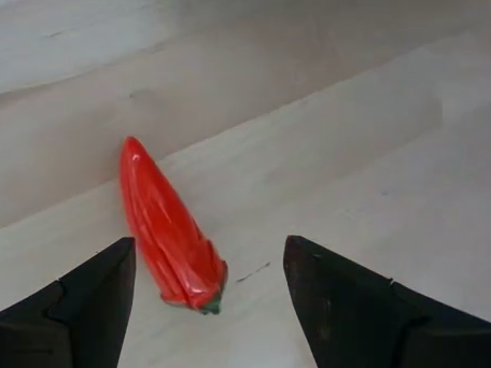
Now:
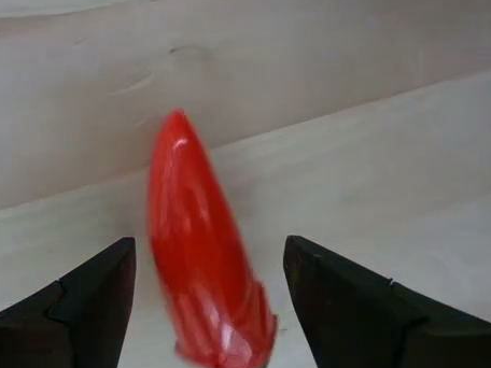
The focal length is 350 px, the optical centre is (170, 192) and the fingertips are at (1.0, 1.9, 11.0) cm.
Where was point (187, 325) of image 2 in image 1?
[165, 278]
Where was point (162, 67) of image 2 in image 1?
[124, 108]
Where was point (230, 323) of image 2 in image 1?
[192, 270]
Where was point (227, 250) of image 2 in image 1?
[182, 225]
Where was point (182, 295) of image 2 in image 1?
[158, 259]
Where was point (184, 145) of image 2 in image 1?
[138, 159]
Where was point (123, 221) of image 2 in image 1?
[107, 216]
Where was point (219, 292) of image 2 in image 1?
[180, 252]
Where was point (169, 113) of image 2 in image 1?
[126, 139]
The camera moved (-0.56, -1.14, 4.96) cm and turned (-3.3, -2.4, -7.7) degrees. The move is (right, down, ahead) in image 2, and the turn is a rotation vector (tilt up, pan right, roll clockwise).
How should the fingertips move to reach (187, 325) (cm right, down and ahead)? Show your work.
Same point in image 1: (165, 278)
Lens distortion: small
Corrected for the turn = (165, 278) rotated by (3.3, 2.4, 7.7) degrees = (170, 256)
Disparity in y = 256 - 325 = -69 px
Pixels from centre = 256 - 192 = 64 px
Depth = (focal length * move down - pixels from centre * move ahead) / disparity = (350 * (-1.14) - 64 * 4.96) / (-69) = (-399 - 317.44) / (-69) = -716.44 / (-69) = 10.4 cm
Right of the camera = (x - centre x) * depth / focal length = (187 - 170) * 10.4 / 350 = 0.5 cm
Down from the camera = (y - centre y) * depth / focal length = (325 - 192) * 10.4 / 350 = 4.0 cm
Offset = (right, down, depth) - fingertips = (0.5, 4.0, 10.4) - (1.0, 1.9, 11.0) = (-0.5, 2.1, -0.6) cm
Would closing now pinch that exact spot? maybe
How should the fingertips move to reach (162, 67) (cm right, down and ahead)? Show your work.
Same point in image 1: (124, 108)
Lens distortion: small, but the shift is too small to rely on once the turn is undone
Estimated depth ~ 10.1 cm
Right of the camera = (x - centre x) * depth / focal length = (162 - 170) * 10.1 / 350 = -0.2 cm
Down from the camera = (y - centre y) * depth / focal length = (67 - 192) * 10.1 / 350 = -3.6 cm
Offset = (right, down, depth) - fingertips = (-0.2, -3.6, 10.1) - (1.0, 1.9, 11.0) = (-1.2, -5.5, -0.9) cm
Would closing now pinch that exact spot? no
